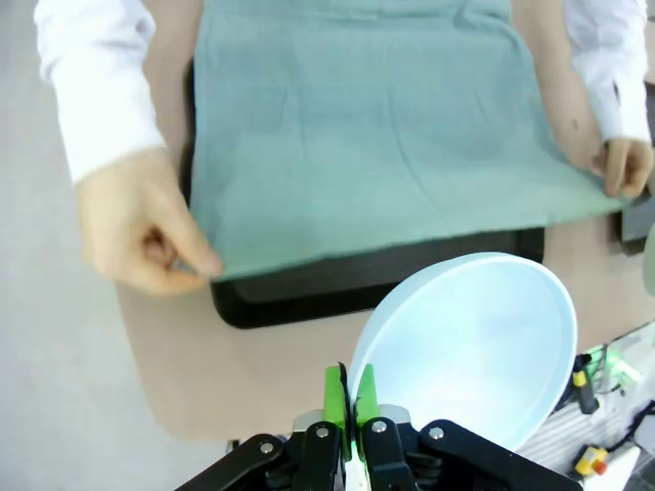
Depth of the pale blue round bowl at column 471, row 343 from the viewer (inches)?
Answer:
6.3 in
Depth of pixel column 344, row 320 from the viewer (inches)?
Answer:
16.9 in
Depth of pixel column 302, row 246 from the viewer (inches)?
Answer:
14.9 in
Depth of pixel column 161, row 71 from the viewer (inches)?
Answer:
12.5 in
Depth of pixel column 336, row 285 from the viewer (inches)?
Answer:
16.1 in
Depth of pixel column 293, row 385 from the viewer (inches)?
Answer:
17.0 in
